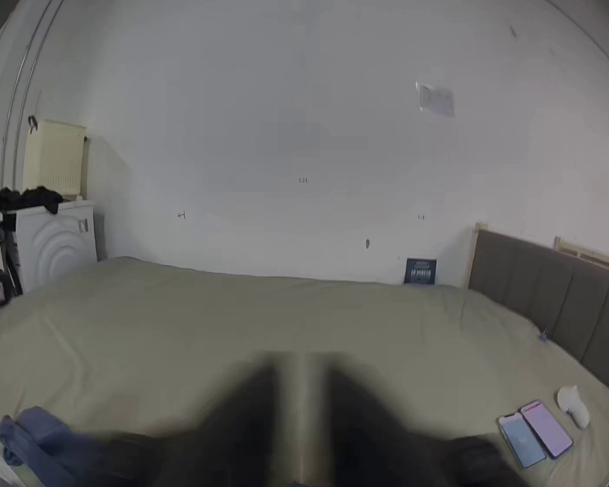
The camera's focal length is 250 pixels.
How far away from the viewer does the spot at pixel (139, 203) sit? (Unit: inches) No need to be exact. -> 48
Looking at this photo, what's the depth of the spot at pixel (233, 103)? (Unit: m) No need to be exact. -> 1.10
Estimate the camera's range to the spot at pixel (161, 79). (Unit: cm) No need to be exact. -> 108
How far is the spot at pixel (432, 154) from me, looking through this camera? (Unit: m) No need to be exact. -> 1.10
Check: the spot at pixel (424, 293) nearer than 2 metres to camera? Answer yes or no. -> Yes
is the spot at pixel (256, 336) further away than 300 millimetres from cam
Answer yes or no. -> Yes
